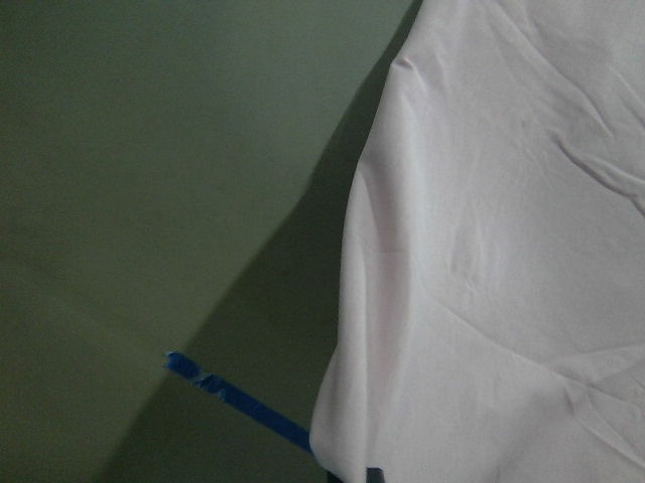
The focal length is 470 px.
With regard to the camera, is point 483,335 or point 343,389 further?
point 483,335

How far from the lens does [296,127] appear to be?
26.5cm

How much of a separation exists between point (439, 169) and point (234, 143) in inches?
4.59

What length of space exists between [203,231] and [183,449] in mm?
124

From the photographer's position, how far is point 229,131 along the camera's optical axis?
0.262m

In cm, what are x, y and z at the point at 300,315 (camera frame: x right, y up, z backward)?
(-1.3, -4.1, -26.8)

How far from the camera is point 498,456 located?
0.259 meters

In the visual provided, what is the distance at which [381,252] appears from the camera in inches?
9.44

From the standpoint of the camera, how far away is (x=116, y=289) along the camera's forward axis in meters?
0.259

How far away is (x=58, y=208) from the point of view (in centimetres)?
25.5

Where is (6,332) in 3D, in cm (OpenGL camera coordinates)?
(-17.6, -4.9, -26.0)

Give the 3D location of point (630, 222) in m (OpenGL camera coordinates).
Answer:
(0.184, 0.013, -0.280)

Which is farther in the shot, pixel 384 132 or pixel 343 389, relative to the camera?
pixel 384 132

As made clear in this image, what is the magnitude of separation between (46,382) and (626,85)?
0.374 meters

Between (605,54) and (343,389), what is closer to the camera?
(343,389)

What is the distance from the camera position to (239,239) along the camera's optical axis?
26.4 centimetres

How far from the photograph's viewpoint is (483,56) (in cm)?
26.9

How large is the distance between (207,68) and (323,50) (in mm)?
65

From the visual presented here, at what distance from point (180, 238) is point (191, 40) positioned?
0.110 meters

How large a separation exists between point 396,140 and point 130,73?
151 millimetres

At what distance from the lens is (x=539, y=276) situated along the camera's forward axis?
27.6cm
